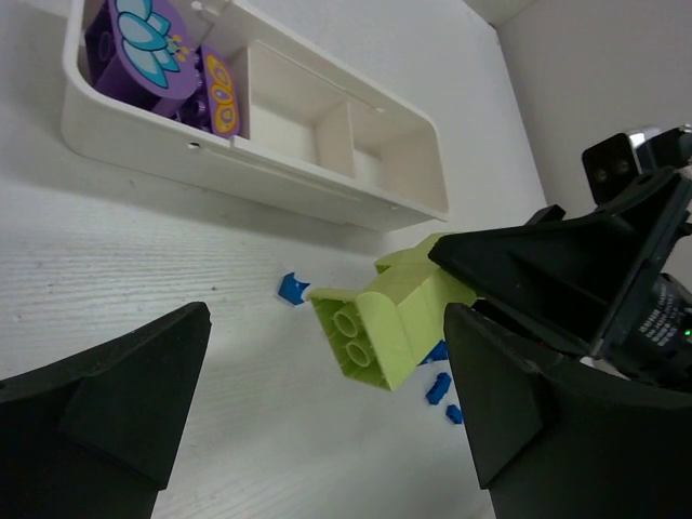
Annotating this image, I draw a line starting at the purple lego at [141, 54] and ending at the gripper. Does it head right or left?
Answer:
right
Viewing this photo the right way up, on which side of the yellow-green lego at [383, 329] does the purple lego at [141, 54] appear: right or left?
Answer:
left
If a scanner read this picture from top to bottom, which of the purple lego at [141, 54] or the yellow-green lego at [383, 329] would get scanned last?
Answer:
the yellow-green lego
